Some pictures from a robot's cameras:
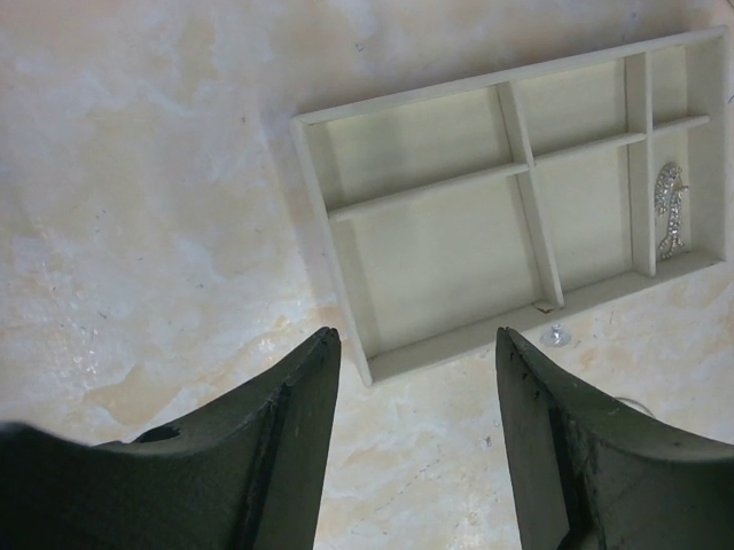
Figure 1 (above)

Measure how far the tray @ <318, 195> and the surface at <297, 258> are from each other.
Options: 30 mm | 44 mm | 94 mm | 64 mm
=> 44 mm
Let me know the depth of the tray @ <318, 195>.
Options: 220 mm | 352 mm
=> 220 mm
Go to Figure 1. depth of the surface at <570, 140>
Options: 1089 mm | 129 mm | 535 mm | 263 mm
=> 263 mm
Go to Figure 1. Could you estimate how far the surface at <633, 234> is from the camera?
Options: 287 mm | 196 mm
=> 287 mm
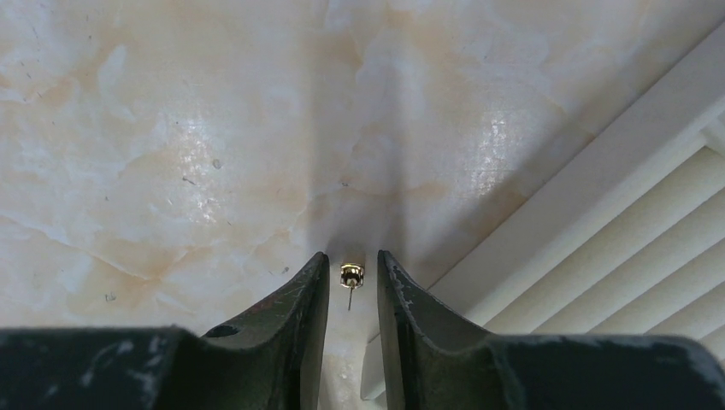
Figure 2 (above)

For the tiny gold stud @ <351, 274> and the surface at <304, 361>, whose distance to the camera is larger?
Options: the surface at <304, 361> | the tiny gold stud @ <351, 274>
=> the tiny gold stud @ <351, 274>
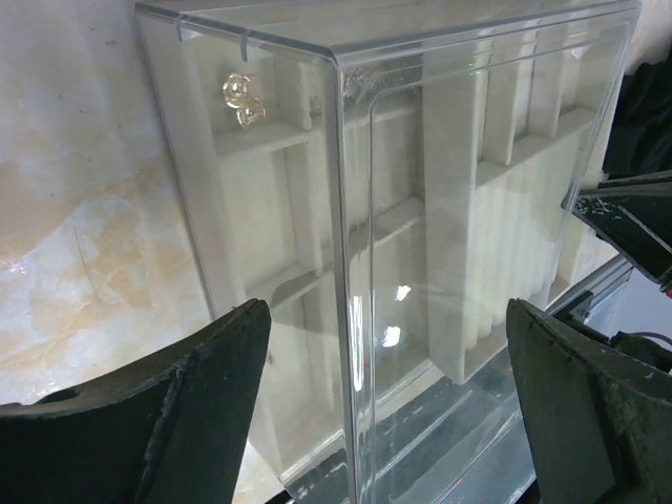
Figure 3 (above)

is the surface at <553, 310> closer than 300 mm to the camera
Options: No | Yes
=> No
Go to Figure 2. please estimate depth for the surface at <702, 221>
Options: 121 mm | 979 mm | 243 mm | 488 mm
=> 121 mm
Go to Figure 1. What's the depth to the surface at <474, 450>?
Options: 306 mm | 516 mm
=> 306 mm
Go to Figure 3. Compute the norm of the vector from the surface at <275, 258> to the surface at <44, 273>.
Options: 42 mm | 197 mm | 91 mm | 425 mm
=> 91 mm
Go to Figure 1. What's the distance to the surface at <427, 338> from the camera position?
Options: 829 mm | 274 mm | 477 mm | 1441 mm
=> 274 mm
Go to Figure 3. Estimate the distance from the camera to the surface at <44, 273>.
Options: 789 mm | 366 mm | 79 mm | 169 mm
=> 169 mm
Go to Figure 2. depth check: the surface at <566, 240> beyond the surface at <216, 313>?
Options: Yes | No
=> No
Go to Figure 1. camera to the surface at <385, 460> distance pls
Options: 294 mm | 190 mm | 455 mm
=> 294 mm
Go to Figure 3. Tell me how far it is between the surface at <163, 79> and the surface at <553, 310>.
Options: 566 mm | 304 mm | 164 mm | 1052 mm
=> 566 mm
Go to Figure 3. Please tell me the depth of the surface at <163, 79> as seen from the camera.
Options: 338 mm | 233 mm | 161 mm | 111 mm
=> 161 mm
